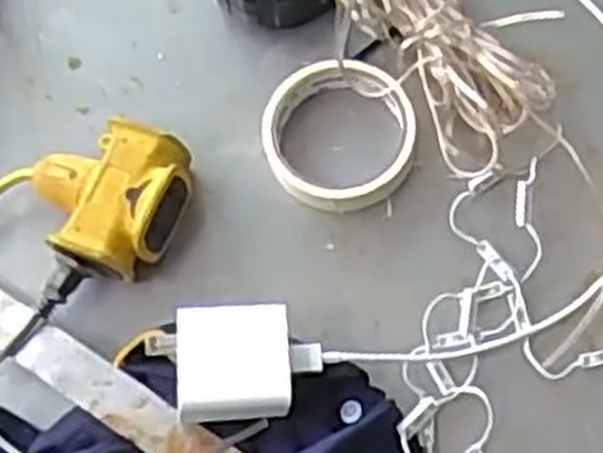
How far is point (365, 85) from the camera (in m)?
0.58
